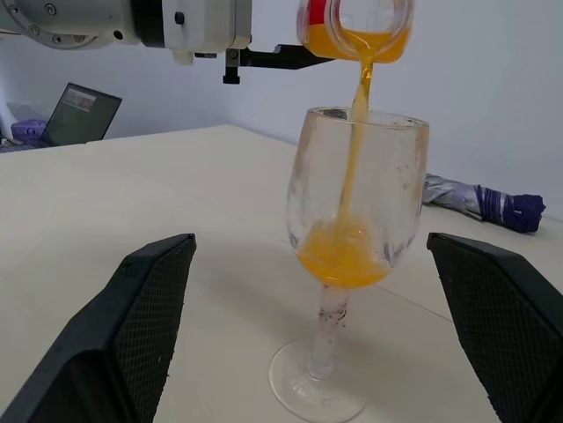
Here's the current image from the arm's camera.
depth check: the surface at (396, 304) beyond the surface at (161, 244)?
Yes.
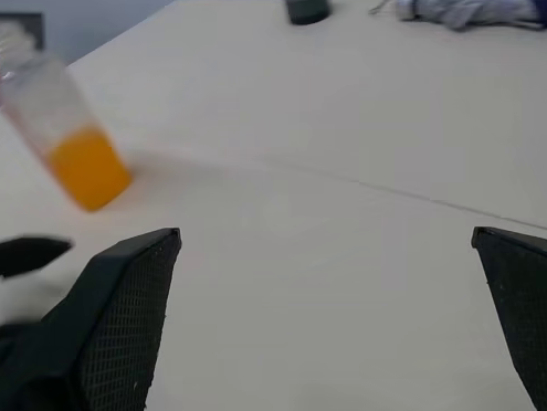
depth check: the surface at (39, 109) beyond the surface at (401, 4)?
No.
